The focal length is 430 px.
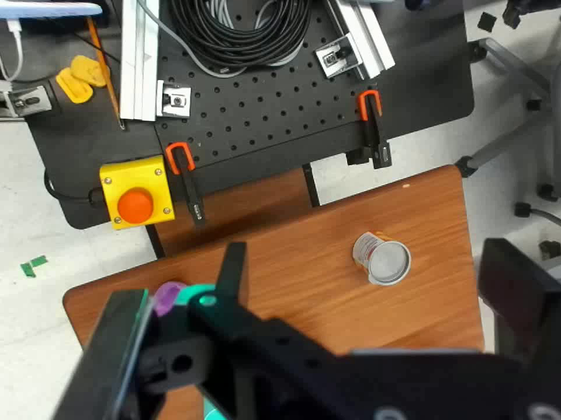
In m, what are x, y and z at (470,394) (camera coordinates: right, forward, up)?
(0.038, 0.084, -0.037)

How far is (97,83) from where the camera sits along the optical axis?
1.668 ft

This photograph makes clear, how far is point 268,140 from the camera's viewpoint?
1.894 feet

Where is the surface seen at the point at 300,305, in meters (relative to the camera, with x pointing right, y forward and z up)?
(0.029, 0.635, -0.143)

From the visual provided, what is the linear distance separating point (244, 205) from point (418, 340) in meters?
0.36

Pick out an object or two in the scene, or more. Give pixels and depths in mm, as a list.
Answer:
- can (383,259): 561 mm

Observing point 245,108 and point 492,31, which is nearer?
point 245,108

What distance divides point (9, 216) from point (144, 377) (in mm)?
1306

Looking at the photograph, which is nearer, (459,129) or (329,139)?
(329,139)

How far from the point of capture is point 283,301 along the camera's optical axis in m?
0.63

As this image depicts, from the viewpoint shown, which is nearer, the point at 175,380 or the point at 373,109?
the point at 175,380

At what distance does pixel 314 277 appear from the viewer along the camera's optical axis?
62.9cm

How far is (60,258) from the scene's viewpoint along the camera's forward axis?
1.24 meters

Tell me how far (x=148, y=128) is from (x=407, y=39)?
0.37 m

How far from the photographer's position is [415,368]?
91mm

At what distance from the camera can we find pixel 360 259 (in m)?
0.59

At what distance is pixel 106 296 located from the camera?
0.56 m

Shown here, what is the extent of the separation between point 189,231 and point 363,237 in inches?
11.13
